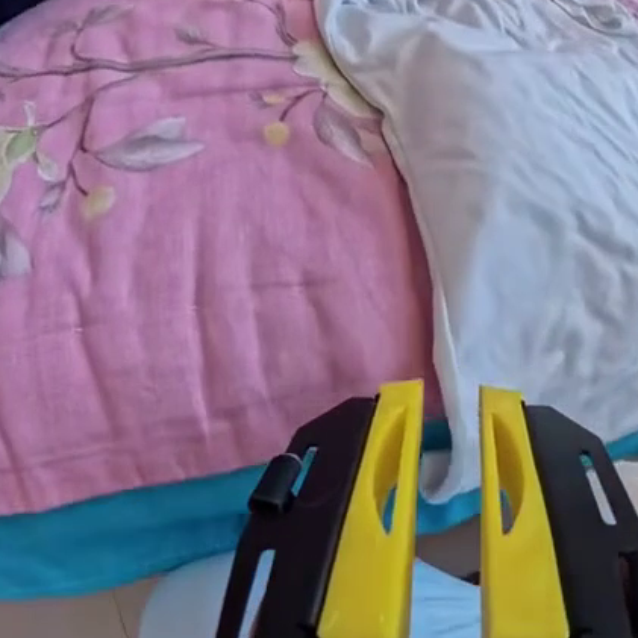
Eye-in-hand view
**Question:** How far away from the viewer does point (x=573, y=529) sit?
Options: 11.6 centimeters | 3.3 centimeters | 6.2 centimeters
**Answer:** 6.2 centimeters

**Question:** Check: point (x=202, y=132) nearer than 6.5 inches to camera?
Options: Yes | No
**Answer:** No

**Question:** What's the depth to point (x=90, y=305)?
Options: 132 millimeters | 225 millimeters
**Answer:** 225 millimeters

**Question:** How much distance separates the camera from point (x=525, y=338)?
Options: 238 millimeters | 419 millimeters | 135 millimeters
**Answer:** 238 millimeters

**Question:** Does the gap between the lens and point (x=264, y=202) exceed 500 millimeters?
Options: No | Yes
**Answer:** No

